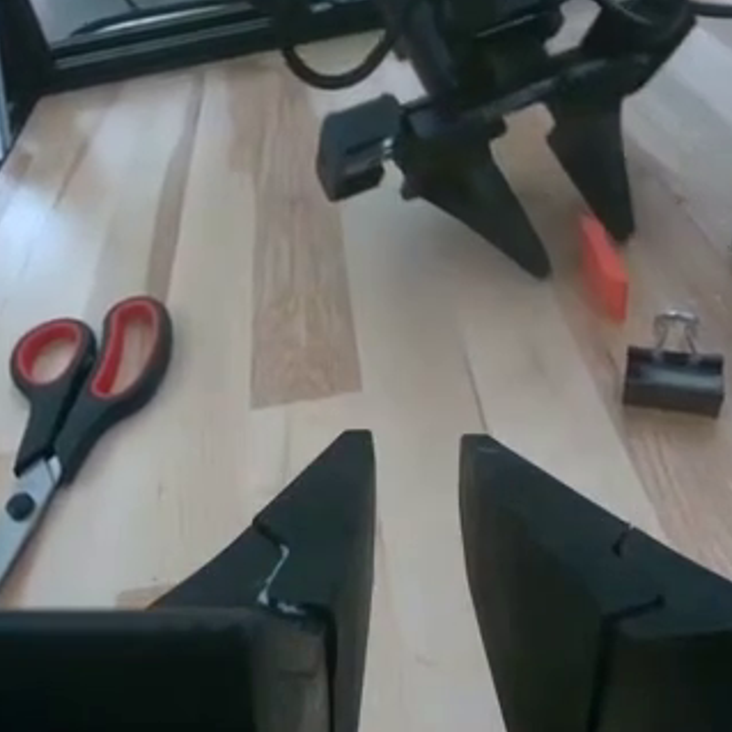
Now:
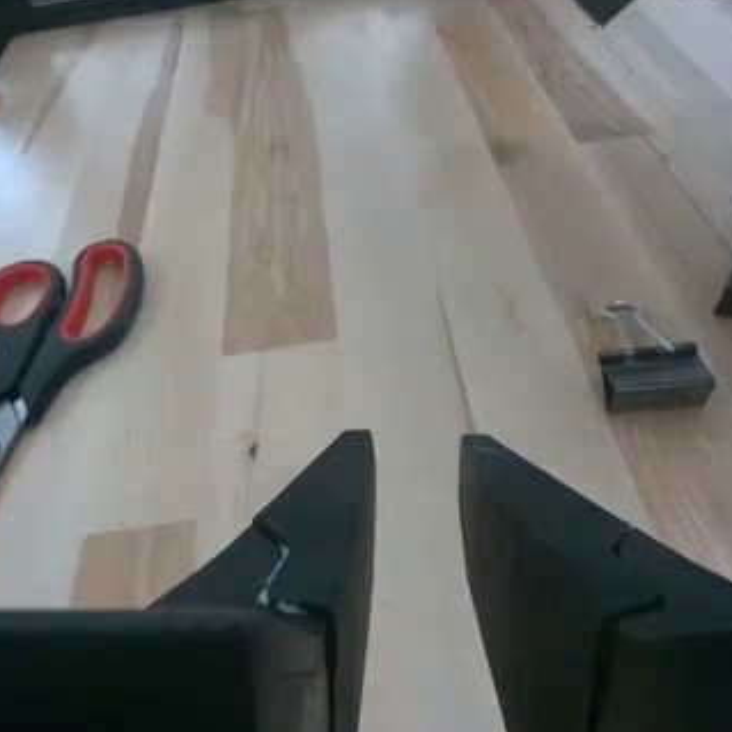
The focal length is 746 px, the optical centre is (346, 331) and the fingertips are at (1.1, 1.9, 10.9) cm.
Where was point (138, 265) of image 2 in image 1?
[167, 321]
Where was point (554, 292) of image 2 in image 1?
[576, 340]
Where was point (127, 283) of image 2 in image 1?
[156, 339]
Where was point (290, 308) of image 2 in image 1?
[315, 361]
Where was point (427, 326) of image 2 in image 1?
[451, 375]
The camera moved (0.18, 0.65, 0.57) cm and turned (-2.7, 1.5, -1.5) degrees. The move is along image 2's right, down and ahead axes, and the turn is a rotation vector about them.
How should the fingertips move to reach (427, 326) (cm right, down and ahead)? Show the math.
Same point in image 1: (451, 375)
Lens distortion: small
Corrected for the turn = (451, 375) rotated by (2.7, -1.5, 1.5) degrees = (430, 342)
Parallax in y = 342 − 326 = 16 px
Pixels from centre = 342 − 331 = 11 px
Depth = (focal length × move down − pixels from centre × move ahead) / parallax = (746 × 0.65 − 11 × 0.57) / 16 = (484.9 − 6.27) / 16 = 478.63 / 16 = 29.9 cm
Right of the camera = (x − centre x) × depth / focal length = (427 − 346) × 29.9 / 746 = 3.2 cm
Down from the camera = (y − centre y) × depth / focal length = (326 − 331) × 29.9 / 746 = -0.2 cm
From the fingertips = (right, down, depth) − fingertips = (3.2, -0.2, 29.9) − (1.1, 1.9, 10.9) = (2.1, -2.1, 19.0) cm
If I closed now, would that point be between the fingertips? no
